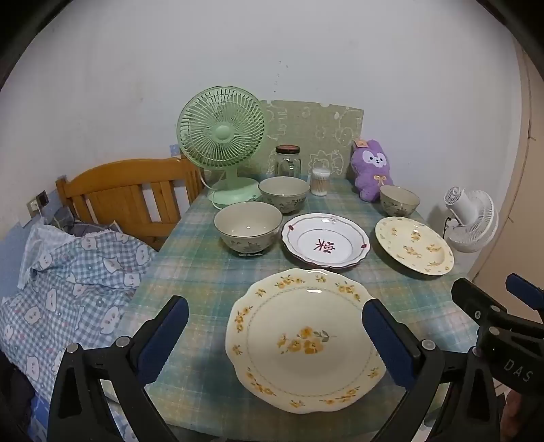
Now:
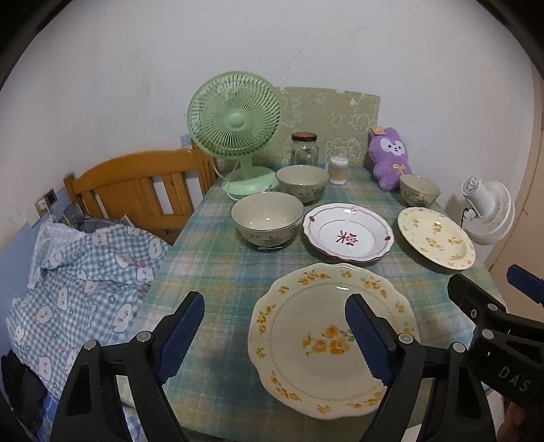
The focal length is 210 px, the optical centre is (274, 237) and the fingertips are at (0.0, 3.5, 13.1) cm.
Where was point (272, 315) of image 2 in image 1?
[249, 315]
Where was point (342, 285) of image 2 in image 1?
[317, 289]
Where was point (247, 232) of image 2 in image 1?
[229, 239]
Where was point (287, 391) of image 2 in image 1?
[262, 386]
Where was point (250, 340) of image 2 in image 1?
[227, 339]
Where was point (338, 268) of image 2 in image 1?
[313, 273]
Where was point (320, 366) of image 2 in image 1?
[294, 364]
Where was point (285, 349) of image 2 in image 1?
[261, 347]
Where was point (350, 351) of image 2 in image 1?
[323, 351]
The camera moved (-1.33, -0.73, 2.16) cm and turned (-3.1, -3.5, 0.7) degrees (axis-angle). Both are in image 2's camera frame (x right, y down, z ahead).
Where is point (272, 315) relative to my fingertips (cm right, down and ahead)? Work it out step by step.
Match in image 1: (249, 315)
Lens distortion: too large to triangulate
Depth by eye ≈ 25.6 cm
Right of the camera ≈ -0.2 cm
Down from the camera ≈ 10.0 cm
From the fingertips = (right, down, depth) - fingertips = (-0.2, 10.0, 25.6) - (0.0, 3.5, 13.1) = (-0.2, 6.5, 12.5) cm
Would the fingertips close on that exact spot? no
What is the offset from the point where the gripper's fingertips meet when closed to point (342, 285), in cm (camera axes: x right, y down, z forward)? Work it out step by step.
Match in image 1: (317, 289)
Lens distortion: too large to triangulate
Depth by eye ≈ 29.1 cm
Right of the camera ≈ 10.1 cm
Down from the camera ≈ 7.1 cm
From the fingertips = (right, down, depth) - fingertips = (10.1, 7.1, 29.1) - (0.0, 3.5, 13.1) = (10.1, 3.6, 16.0) cm
Would the fingertips close on that exact spot? no
